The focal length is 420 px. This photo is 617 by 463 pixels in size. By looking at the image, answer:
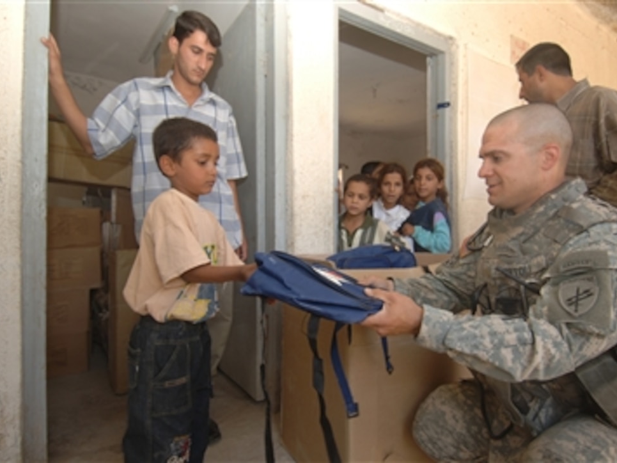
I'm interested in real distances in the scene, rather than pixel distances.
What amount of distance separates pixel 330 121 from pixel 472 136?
1.26 metres

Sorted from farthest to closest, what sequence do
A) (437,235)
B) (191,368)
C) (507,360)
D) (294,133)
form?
(437,235) > (294,133) > (191,368) > (507,360)

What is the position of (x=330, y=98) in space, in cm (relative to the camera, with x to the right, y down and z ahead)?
(12, -73, 229)

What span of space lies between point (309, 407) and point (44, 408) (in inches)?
39.5

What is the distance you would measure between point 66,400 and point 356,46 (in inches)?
144

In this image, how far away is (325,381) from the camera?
1478mm

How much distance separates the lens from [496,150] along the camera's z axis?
1.25 meters

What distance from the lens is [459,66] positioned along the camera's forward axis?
2874mm

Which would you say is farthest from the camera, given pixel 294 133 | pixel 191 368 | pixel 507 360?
pixel 294 133

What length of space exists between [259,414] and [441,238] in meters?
1.47

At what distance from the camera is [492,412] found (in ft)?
4.22

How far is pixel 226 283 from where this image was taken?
2.10 metres

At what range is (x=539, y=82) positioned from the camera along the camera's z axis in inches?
86.3

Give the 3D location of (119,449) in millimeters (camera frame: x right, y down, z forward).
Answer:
(-777, 898, 1753)

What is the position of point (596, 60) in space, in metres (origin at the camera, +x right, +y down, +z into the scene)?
(2.90, -1.72, 4.11)

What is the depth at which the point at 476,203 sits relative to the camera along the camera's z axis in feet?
9.97

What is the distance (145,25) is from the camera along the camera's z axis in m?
3.53

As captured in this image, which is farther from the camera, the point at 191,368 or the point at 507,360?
the point at 191,368

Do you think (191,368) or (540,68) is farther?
(540,68)

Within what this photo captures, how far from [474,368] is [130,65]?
4579 mm

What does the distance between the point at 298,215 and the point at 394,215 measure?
3.09ft

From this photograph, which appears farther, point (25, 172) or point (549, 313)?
point (25, 172)

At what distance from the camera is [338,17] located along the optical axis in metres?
2.33
